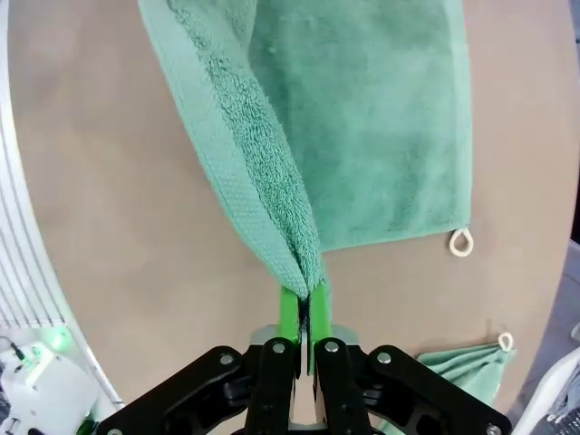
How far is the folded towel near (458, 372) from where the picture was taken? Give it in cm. Roughly 33.3cm.
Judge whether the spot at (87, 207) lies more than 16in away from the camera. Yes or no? No
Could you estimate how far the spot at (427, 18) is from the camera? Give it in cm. Estimated at 22.3cm.
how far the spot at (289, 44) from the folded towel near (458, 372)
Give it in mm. About 390mm apart.
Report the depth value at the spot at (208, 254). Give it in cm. 26.8cm from the camera.
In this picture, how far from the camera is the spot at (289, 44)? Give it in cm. It's roughly 22.1cm from the lens.
